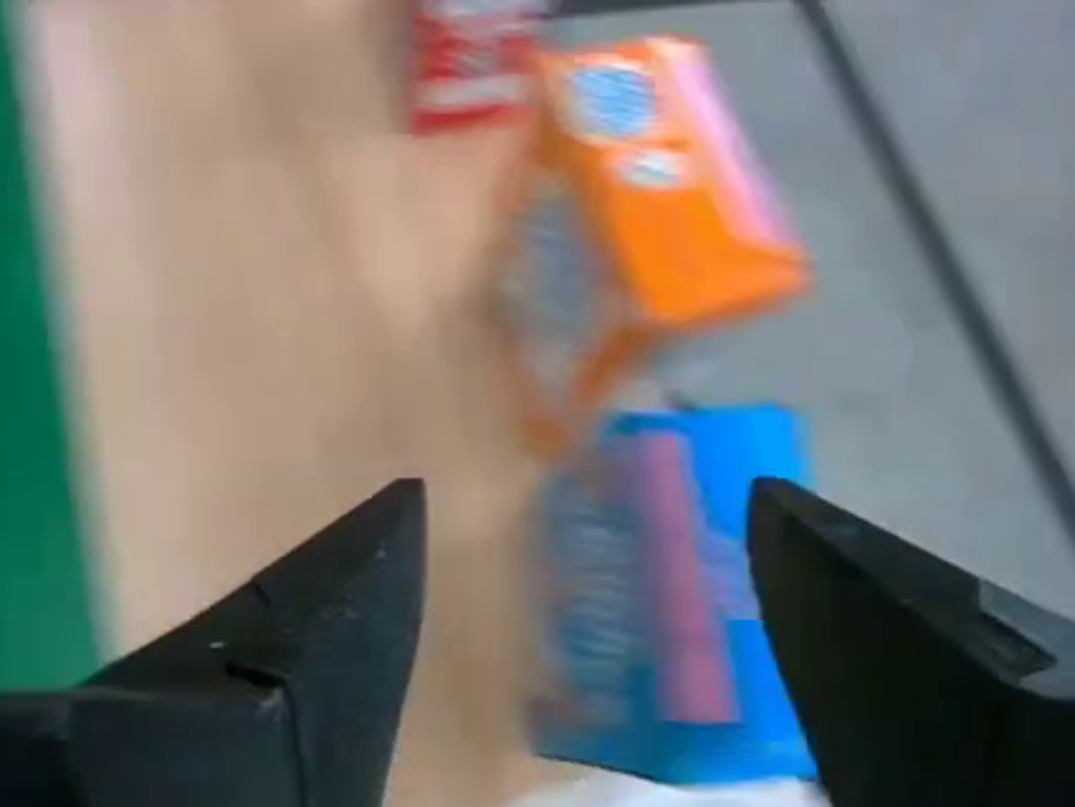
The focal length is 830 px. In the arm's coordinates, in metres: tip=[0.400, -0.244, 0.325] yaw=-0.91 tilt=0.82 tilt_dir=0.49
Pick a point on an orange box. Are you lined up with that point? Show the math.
Orange box: pixel (648, 246)
Spot straight below the gripper: (468, 671)
Offset right in the picture ≈ 0.024 m
Offset up in the picture ≈ 0.078 m
Picture right, in the arm's axes = (cos(yaw), sin(yaw)) = (cos(-0.91), sin(-0.91)) = (0.614, -0.790)
Picture up, in the arm's axes = (-sin(yaw), cos(yaw)) = (0.790, 0.614)
Move = offset right × picture right + offset up × picture up = 0.024 × (0.614, -0.790) + 0.078 × (0.790, 0.614) = (0.076, 0.029) m
Goal = tip + move = (0.400, -0.244) + (0.076, 0.029) = (0.476, -0.215) m
Length of the move = √(0.076² + 0.029²) = 0.081 m
Lined up (within 0.02 m)? 0.081 ≥ 0.02, so no
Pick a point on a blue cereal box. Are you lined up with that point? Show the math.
Blue cereal box: pixel (643, 497)
Spot straight below the gripper: (468, 671)
Offset right in the picture ≈ 0.022 m
Offset up in the picture ≈ 0.022 m
Picture right, in the arm's axes = (cos(yaw), sin(yaw)) = (cos(-0.91), sin(-0.91)) = (0.614, -0.790)
Picture up, in the arm's axes = (-sin(yaw), cos(yaw)) = (0.790, 0.614)
Move = offset right × picture right + offset up × picture up = 0.022 × (0.614, -0.790) + 0.022 × (0.790, 0.614) = (0.031, -0.004) m
Goal = tip + move = (0.400, -0.244) + (0.031, -0.004) = (0.431, -0.248) m
Length of the move = √(0.031² + (-0.004)²) = 0.031 m
Lined up (within 0.02 m)? 0.031 ≥ 0.02, so no
